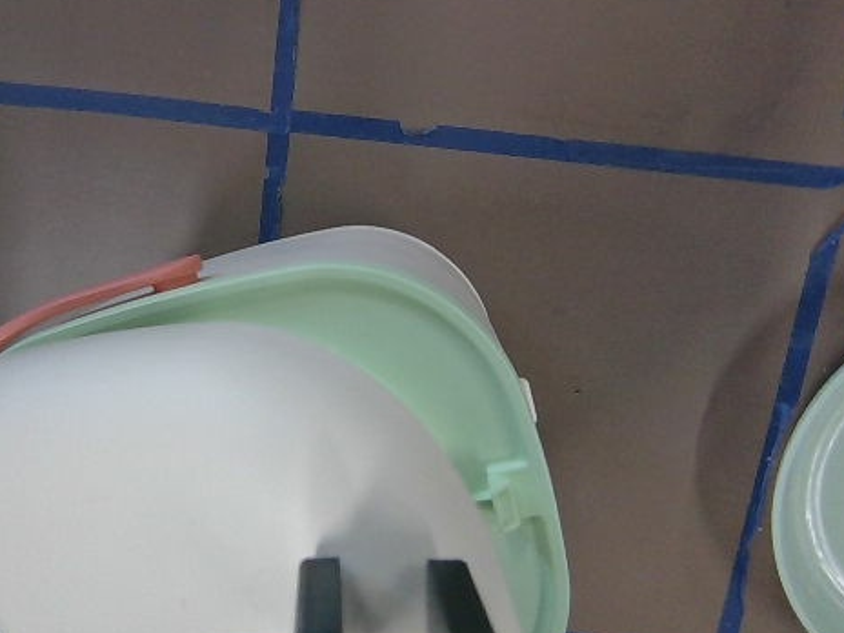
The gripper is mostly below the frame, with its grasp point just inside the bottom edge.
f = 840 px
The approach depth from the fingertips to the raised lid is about 3.5 centimeters.
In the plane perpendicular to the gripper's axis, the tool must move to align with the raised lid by 5.0 centimeters left and 1.3 centimeters up.
